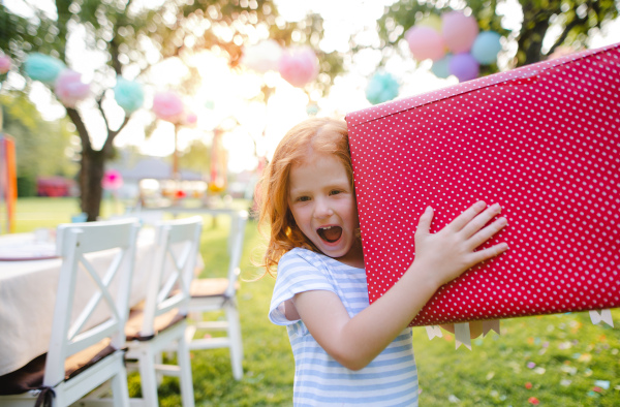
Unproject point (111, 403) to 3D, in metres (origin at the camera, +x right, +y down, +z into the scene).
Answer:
(-0.99, 1.00, 2.00)

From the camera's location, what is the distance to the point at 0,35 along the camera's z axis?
516cm

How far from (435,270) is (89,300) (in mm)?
2193

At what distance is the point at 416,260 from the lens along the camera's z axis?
2.60ft

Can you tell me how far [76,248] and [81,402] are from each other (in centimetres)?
88

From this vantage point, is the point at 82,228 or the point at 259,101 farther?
the point at 259,101

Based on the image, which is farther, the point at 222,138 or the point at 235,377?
the point at 222,138

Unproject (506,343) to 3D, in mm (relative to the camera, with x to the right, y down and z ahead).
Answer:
(1752, 1246, 3568)

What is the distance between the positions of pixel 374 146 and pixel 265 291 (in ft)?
17.1

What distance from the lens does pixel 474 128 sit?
797 mm

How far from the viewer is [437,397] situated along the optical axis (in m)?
2.73

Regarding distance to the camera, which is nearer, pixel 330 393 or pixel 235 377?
pixel 330 393

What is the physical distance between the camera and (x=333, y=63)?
27.2 feet

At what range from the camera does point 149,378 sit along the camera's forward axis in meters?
2.30

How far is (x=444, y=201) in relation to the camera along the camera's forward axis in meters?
0.81

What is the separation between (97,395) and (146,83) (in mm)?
6728

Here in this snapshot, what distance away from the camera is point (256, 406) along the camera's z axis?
2803 millimetres

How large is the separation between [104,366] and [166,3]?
7.35 meters

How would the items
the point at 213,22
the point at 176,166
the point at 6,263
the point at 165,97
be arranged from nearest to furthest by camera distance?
the point at 6,263, the point at 165,97, the point at 213,22, the point at 176,166

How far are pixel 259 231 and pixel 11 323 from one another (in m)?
1.20

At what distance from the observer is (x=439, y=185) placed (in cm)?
82

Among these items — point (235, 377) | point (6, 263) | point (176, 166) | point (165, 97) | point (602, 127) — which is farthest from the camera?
point (176, 166)

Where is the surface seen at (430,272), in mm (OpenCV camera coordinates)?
(232, 132, 772)
